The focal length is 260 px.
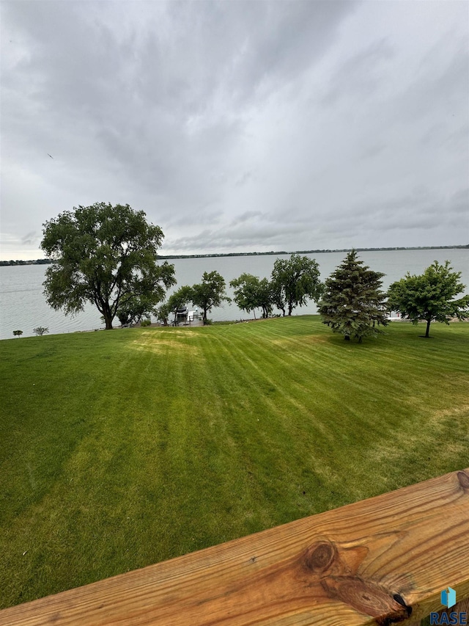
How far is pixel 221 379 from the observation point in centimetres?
888

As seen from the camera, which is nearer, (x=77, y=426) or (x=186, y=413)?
(x=77, y=426)

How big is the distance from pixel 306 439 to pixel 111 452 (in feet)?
12.7

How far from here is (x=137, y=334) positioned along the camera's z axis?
16.0 metres

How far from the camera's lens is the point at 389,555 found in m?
0.86

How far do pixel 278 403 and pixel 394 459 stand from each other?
287 centimetres

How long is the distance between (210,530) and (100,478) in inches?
77.1

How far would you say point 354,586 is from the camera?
2.59ft

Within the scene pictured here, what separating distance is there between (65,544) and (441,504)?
427 cm

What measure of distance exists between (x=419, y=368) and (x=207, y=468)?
9731 mm

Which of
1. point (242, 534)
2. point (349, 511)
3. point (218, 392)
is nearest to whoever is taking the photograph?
point (349, 511)

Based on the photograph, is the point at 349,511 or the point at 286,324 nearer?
the point at 349,511

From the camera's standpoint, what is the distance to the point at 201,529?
3.62 metres

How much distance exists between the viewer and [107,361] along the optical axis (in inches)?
357

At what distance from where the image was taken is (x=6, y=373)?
719 cm

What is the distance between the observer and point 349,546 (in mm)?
905

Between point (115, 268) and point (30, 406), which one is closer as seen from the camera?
point (30, 406)

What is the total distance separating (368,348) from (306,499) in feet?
37.9

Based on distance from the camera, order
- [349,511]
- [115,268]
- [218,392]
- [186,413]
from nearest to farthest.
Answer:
[349,511] < [186,413] < [218,392] < [115,268]

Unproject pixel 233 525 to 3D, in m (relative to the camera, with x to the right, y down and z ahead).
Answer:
(-0.02, 2.96, 3.67)

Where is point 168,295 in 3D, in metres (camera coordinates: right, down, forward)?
(-17.68, -4.69, 70.25)

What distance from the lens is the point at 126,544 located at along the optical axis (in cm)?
336

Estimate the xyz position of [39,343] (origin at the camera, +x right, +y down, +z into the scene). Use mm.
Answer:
(-8143, 1257, 11031)
